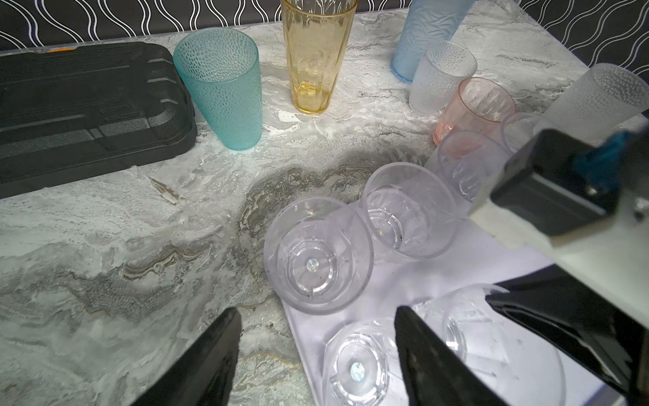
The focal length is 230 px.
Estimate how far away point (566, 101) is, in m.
0.33
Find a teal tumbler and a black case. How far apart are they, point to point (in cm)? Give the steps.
Teal tumbler: at (217, 54), depth ~ 25.1 cm
Black case: at (98, 110), depth ~ 23.6 cm
Difference in the image plane ~ 13.4 cm
Depth difference = 25.1 - 23.6 = 1.5 cm
Total distance = sqrt(difference in the image plane**2 + depth difference**2) = sqrt(13.4**2 + 1.5**2) = 13.5 cm
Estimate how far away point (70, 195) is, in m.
0.26
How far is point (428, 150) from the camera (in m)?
0.34
